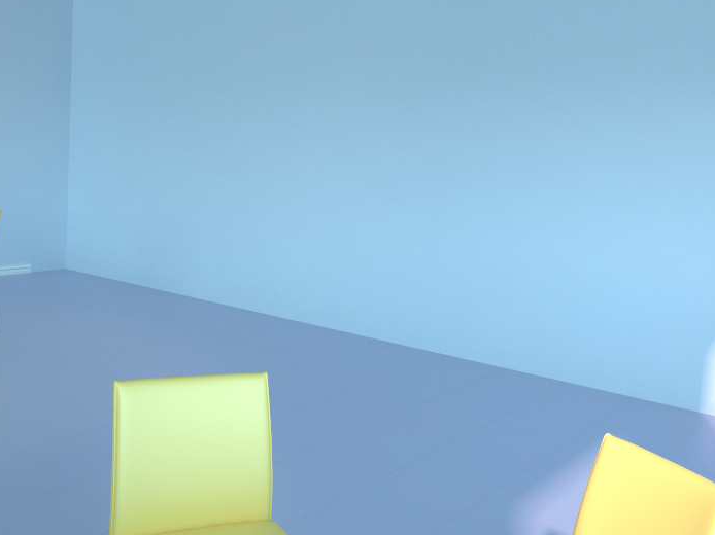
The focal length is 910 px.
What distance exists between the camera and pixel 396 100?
5.57 meters

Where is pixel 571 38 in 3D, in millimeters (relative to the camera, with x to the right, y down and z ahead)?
(1179, -1265, 4957)

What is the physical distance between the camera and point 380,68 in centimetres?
564

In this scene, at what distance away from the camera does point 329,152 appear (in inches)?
231

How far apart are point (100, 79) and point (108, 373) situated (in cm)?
334

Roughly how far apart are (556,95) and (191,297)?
3.12 meters

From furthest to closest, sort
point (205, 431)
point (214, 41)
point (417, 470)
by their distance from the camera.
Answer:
point (214, 41) → point (417, 470) → point (205, 431)

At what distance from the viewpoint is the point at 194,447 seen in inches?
81.3

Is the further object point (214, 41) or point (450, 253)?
point (214, 41)

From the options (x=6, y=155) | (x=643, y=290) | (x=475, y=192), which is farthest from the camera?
(x=6, y=155)

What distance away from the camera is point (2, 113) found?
22.9 ft

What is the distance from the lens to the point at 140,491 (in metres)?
2.01

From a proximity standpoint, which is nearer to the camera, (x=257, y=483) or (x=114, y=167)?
(x=257, y=483)

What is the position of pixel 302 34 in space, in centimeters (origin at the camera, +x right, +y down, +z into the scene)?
(-36, -153, 599)

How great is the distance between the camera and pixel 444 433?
398 cm

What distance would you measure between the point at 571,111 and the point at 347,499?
269cm

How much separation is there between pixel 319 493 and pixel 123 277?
435 centimetres

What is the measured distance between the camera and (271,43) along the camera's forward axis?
613 cm

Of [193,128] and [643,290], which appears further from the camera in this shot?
[193,128]

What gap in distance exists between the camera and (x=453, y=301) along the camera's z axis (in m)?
5.38

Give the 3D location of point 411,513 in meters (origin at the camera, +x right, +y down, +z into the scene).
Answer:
(0.18, 0.84, 3.11)

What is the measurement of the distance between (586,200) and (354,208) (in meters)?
1.55

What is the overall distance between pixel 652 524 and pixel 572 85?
12.0 ft
